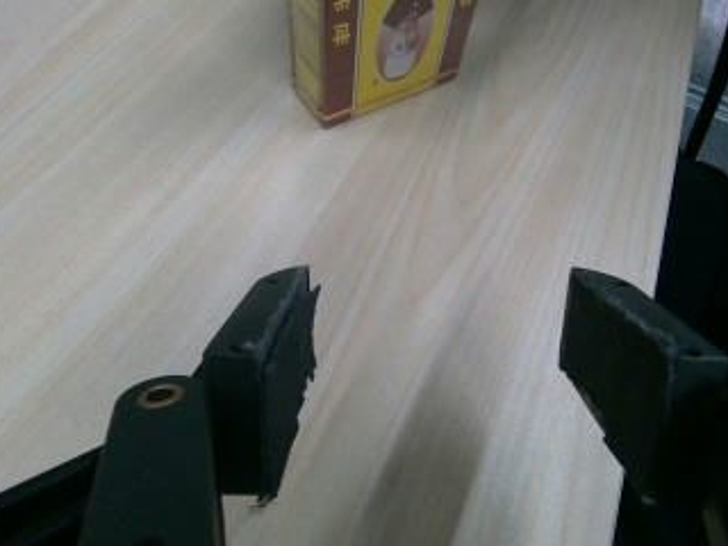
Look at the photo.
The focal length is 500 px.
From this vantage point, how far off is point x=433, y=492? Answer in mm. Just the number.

121

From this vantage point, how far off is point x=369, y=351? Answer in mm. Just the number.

137

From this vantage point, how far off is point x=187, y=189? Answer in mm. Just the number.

158

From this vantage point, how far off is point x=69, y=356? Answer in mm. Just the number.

131

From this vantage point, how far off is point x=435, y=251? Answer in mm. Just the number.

154

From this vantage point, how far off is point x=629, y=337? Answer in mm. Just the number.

74

